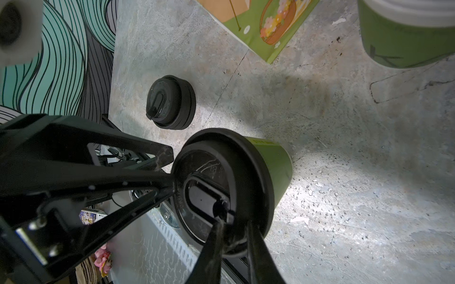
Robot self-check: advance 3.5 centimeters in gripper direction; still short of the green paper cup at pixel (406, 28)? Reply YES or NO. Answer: NO
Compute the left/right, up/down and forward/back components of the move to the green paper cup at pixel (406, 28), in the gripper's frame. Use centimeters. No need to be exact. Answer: Shift 8 centimeters right, 10 centimeters up and 2 centimeters forward.
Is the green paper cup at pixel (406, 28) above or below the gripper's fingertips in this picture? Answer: In the picture, the green paper cup at pixel (406, 28) is above the gripper's fingertips.
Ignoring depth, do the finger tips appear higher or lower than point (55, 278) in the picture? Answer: In the picture, the finger tips appear higher than point (55, 278).
